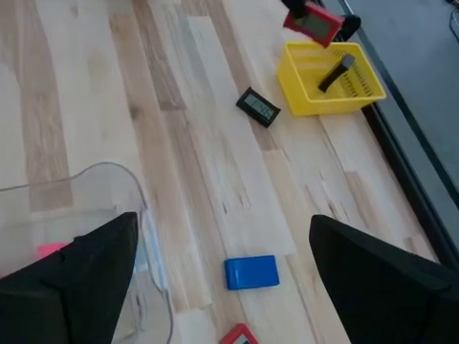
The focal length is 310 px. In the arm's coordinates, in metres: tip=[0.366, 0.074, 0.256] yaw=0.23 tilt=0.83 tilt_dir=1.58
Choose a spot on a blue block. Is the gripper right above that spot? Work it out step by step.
Blue block: at (251, 272)
Where the gripper would land: (148, 291)
Gap right in the image ~ 0.118 m
Gap up in the image ~ 0.023 m
Image right, in the arm's axes = (cos(yaw), sin(yaw)) = (cos(0.23), sin(0.23)) = (0.974, 0.228)
Image up, in the arm's axes = (-sin(yaw), cos(yaw)) = (-0.228, 0.974)
Move = gap right * image right + gap up * image up = 0.118 * (0.974, 0.228) + 0.023 * (-0.228, 0.974) = (0.110, 0.049) m
New position = tip + move = (0.366, 0.074) + (0.110, 0.049) = (0.476, 0.123) m
Distance to move = sqrt(0.110**2 + 0.049**2) = 0.120 m
Lined up (within 0.02 m)? 0.120 >= 0.02, so no
